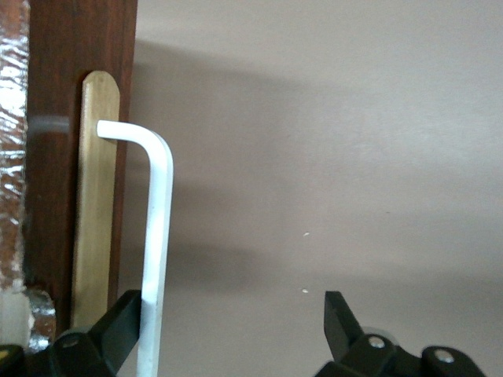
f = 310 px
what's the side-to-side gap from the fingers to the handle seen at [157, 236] 32 mm to the left.
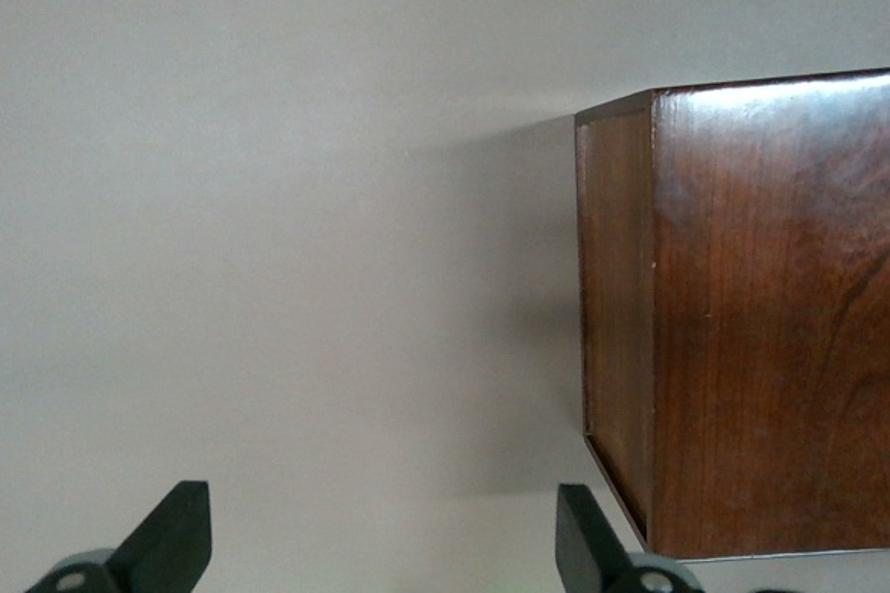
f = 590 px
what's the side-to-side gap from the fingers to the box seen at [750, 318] 235 mm to the right.
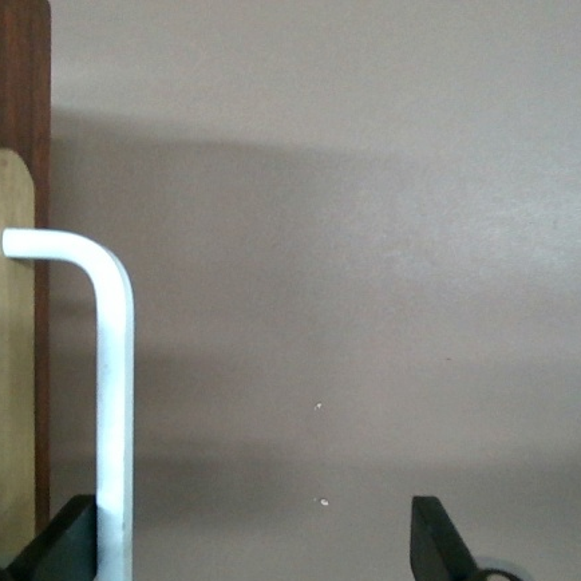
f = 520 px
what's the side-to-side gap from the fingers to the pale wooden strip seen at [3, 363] 66 mm to the left.
